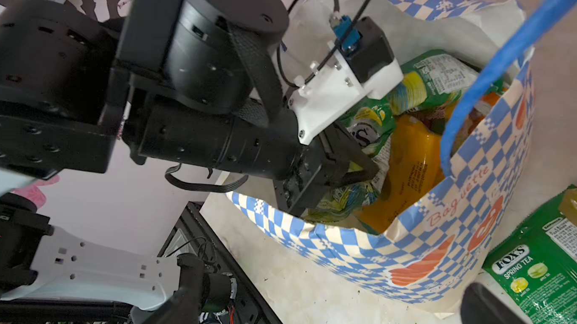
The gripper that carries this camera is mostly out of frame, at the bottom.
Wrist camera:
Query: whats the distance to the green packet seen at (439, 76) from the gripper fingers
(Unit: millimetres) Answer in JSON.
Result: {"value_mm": 288}
